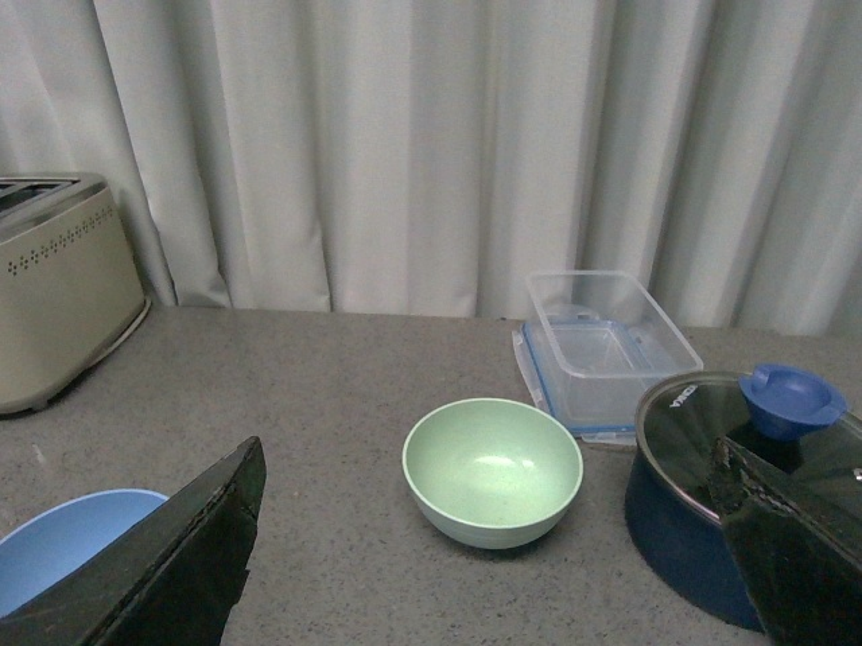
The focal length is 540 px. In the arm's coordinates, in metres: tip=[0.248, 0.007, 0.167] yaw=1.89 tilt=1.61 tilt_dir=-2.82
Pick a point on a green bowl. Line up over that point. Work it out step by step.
Green bowl: at (492, 464)
Spot straight below the gripper: below the image
Gap right in the image: about 0.036 m
Gap up in the image: about 0.274 m
Image right, in the arm's axes = (cos(yaw), sin(yaw)) = (cos(1.89), sin(1.89)) = (-0.314, 0.949)
Image up, in the arm's axes = (-sin(yaw), cos(yaw)) = (-0.949, -0.314)
Move = gap right * image right + gap up * image up = 0.036 * (-0.314, 0.949) + 0.274 * (-0.949, -0.314) = (-0.271, -0.052) m
Target = tip + move = (0.248, 0.007) + (-0.271, -0.052) = (-0.023, -0.045) m
Length of the move = sqrt((-0.271)^2 + (-0.052)^2) = 0.276 m
Lined up before the move (within 0.02 m)? 0.276 >= 0.02, so no
